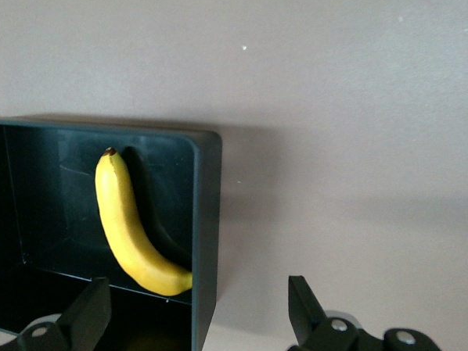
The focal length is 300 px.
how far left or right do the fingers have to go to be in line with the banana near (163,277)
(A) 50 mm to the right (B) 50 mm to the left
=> B
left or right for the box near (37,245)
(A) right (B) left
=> B
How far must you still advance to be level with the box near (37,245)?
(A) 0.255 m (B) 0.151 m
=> A
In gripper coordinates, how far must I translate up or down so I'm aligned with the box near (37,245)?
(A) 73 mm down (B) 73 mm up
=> A
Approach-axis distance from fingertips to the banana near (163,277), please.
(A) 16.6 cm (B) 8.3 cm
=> A
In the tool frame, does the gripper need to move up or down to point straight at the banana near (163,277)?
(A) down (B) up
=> A
